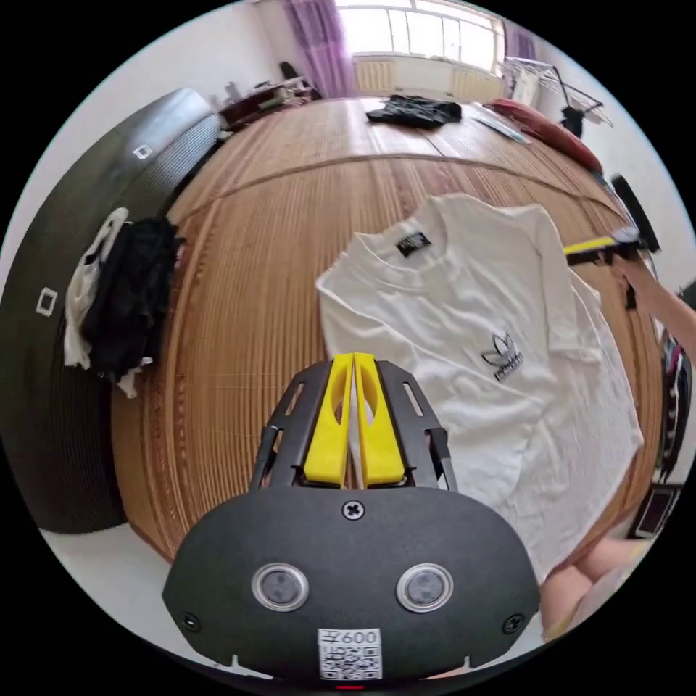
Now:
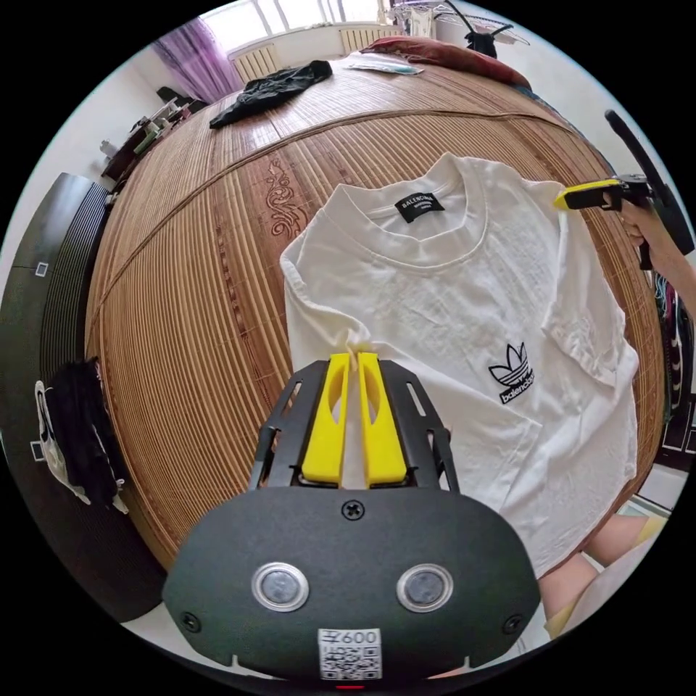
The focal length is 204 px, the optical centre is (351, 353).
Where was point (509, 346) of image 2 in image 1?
moved
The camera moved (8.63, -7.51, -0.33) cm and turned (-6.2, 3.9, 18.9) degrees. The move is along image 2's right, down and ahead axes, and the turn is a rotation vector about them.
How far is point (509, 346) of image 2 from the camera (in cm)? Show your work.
Match in image 1: it moved, so can't triangulate
Depth: about 18.4 cm
